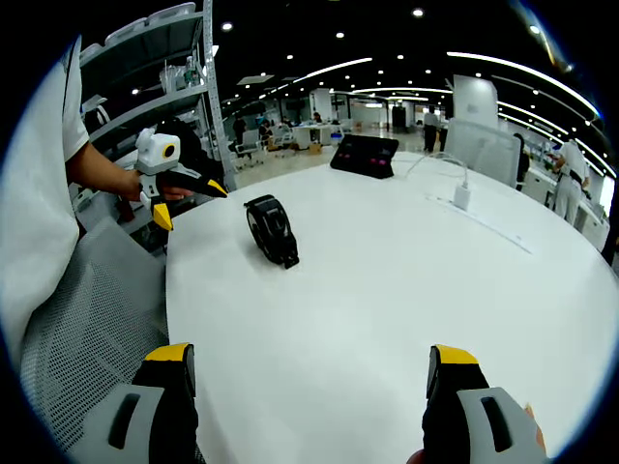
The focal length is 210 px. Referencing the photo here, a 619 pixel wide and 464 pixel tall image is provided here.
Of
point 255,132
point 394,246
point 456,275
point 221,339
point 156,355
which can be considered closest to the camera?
point 156,355

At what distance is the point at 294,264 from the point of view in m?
0.274

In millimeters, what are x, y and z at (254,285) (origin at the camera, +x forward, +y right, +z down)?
(248, -73, 51)

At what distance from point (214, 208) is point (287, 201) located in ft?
0.732

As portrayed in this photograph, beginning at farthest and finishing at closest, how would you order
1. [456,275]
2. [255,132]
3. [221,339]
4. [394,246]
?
[255,132] > [394,246] > [456,275] > [221,339]

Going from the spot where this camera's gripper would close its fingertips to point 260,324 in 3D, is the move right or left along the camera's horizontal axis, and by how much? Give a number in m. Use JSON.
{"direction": "left", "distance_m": 0.059}

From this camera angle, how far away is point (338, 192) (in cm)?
46.5

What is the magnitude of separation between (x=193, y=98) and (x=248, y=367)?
139.0cm

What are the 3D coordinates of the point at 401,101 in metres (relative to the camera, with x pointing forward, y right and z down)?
(4.432, 2.580, -4.165)

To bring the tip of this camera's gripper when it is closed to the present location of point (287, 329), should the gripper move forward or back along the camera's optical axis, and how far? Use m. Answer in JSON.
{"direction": "forward", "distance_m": 0.068}

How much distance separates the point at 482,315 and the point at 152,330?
41.9 cm

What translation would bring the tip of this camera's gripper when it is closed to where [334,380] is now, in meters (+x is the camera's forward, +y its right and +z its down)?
(0.022, 0.014, 0.054)

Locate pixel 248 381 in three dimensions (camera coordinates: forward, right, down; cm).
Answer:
(15.0, -5.9, 12.4)

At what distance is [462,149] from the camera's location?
0.759m

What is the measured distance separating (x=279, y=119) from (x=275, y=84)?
3.714 ft

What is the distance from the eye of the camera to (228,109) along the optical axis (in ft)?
14.724

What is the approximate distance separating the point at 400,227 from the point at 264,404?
30.9 cm

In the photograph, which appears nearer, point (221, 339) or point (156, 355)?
point (156, 355)

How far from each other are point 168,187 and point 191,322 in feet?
0.825

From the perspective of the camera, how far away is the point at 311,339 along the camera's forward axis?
0.598 ft

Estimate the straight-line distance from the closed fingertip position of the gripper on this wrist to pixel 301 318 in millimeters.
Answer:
81

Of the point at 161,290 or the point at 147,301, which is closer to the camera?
the point at 147,301

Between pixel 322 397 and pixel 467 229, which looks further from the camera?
pixel 467 229

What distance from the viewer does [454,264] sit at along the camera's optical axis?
234 millimetres

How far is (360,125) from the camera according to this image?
15.694ft

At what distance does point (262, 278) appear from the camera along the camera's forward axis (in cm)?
25.6

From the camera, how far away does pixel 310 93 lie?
4694 millimetres
